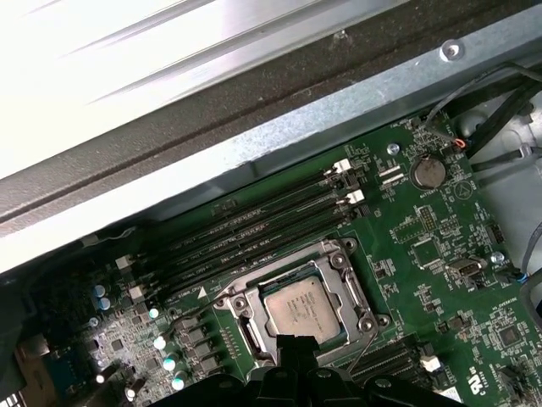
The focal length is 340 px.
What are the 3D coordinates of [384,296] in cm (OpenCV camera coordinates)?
(7.6, 5.9, 22.3)

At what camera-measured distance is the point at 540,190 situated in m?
0.238

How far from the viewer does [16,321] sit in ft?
0.568

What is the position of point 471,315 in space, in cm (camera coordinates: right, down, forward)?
(13.5, 7.2, 22.3)

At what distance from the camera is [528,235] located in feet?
0.780

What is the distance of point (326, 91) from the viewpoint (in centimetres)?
7.4

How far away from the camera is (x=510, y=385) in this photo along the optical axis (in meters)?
0.218

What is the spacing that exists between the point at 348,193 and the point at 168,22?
0.184 m

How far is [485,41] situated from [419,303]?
0.614 feet

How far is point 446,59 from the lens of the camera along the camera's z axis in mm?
74

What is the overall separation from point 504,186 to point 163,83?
10.30 inches

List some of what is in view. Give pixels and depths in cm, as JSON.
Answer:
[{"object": "circuit board", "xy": [440, 246], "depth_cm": 22.3}]

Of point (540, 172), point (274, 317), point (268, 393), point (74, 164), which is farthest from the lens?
point (540, 172)

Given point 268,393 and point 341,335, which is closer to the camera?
point 268,393

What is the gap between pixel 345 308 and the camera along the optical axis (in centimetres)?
21.5

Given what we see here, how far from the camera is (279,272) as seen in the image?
0.221 metres

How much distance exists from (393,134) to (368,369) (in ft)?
0.513

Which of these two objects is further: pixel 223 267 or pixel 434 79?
pixel 223 267
